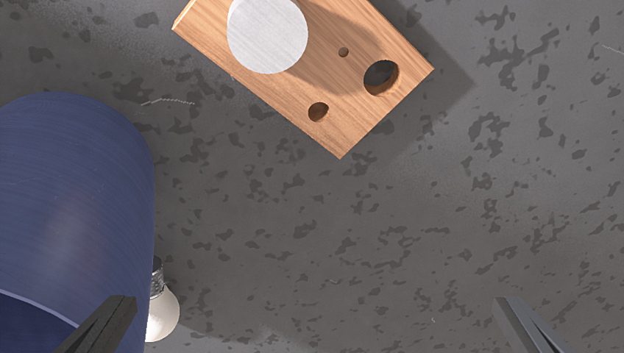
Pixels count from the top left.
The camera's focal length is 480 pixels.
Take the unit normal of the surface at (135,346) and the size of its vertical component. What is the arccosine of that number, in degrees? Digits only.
89

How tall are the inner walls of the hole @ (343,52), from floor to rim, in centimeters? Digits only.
0.3

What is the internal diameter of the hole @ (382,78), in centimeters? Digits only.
1.7

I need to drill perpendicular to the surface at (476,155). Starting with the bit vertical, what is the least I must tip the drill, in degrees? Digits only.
0

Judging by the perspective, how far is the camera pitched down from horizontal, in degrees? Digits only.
56

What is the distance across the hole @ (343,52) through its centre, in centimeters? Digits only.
0.4

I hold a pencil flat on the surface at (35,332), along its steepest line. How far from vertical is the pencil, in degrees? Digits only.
6

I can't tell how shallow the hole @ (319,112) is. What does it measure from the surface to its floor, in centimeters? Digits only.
1.1

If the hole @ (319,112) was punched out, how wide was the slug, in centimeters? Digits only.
1.0

